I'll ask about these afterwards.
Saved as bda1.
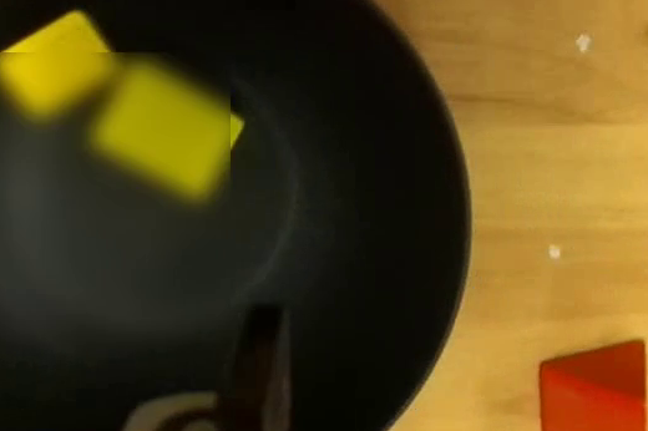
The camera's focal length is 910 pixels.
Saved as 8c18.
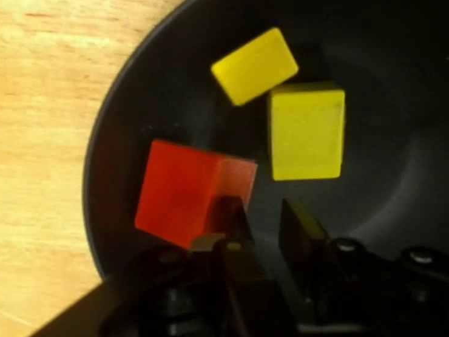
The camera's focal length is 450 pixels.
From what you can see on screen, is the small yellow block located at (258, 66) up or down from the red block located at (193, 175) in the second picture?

up

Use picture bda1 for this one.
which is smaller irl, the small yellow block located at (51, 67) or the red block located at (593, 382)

small yellow block

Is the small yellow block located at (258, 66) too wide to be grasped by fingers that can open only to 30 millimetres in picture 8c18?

No.

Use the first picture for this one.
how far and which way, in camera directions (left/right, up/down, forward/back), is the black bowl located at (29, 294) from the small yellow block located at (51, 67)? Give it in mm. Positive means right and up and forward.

[-16, -67, +25]

